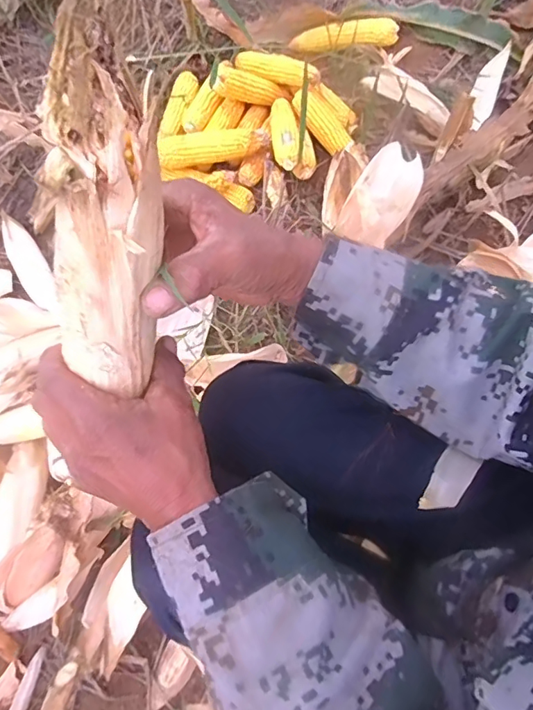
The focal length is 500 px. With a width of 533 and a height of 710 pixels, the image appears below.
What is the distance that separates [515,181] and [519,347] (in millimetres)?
807

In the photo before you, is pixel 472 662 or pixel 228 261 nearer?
pixel 228 261

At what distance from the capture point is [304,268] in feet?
1.111

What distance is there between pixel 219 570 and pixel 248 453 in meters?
0.136

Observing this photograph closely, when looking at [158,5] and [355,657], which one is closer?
[355,657]

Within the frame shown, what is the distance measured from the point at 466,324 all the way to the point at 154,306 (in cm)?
22.4

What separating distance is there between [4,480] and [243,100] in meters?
0.863

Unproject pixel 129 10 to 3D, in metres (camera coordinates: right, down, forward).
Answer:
(-0.318, -0.801, 1.151)

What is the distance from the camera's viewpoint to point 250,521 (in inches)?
12.79

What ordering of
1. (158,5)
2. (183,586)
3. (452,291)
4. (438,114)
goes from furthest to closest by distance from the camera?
1. (158,5)
2. (438,114)
3. (452,291)
4. (183,586)

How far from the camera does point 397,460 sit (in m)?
0.435

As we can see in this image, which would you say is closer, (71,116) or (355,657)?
(71,116)

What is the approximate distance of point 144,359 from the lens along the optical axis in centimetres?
33.6

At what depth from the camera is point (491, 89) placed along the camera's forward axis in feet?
3.514

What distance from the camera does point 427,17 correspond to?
106.6cm

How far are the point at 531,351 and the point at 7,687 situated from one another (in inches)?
36.29

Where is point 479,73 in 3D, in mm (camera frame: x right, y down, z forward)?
(462, -612, 1076)

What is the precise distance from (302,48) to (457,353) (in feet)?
3.319

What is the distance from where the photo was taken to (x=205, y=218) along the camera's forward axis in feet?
1.029

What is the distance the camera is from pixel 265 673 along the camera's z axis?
11.66 inches

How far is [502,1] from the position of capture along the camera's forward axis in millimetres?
1148

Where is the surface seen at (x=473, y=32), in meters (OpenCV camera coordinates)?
(0.446, -0.694, 1.067)

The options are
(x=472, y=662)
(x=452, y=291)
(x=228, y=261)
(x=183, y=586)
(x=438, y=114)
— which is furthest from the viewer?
(x=438, y=114)
